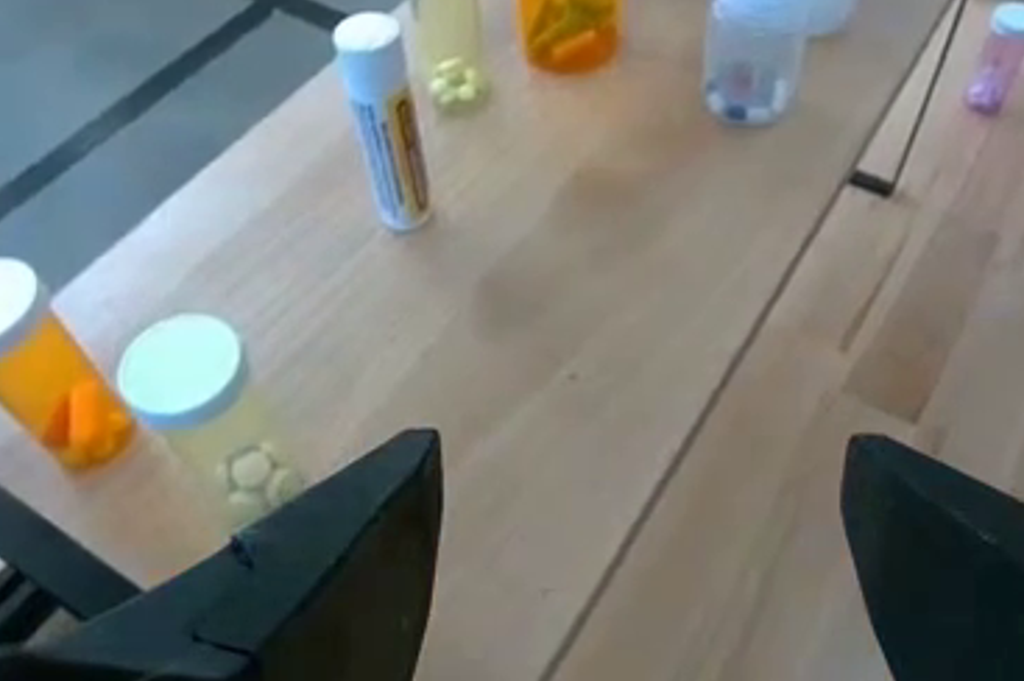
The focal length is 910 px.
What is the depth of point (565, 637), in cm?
22.3
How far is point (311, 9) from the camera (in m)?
2.021
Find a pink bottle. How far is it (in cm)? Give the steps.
Location: (1014, 29)
Edge pixels: (986, 114), (1023, 2)
Span in pixels = sqrt((1023 - 986)^2 + (114 - 2)^2) = 118 px
Actual span: about 6.6 cm
Distance = focal length * actual span / span in pixels = 910 * 6.6 / 118 = 50.9 cm
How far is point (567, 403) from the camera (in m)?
0.261
